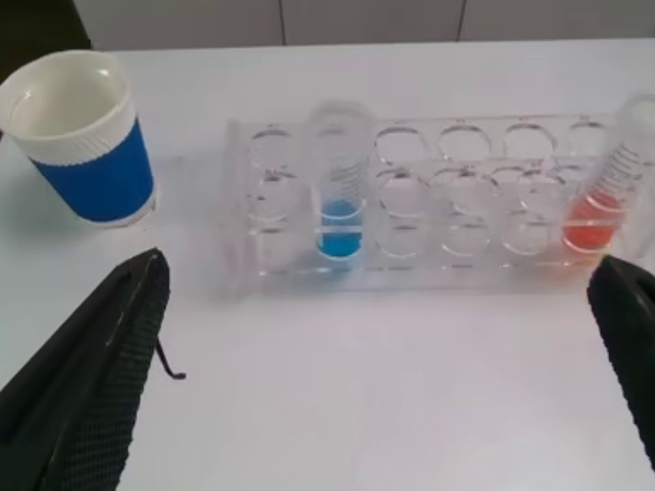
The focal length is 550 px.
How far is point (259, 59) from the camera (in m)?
0.47
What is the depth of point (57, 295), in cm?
35.1
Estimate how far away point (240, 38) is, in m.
1.18
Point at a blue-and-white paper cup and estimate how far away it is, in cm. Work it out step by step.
Position in the image: (60, 105)
Edges: (44, 175), (130, 97)
Apparent size = sqrt((130 - 44)**2 + (175 - 97)**2) = 116 px
Physical size ~ 7.0 cm
Distance from the camera = focal length * physical size / apparent size = 550 * 7.0 / 116 = 33.2 cm
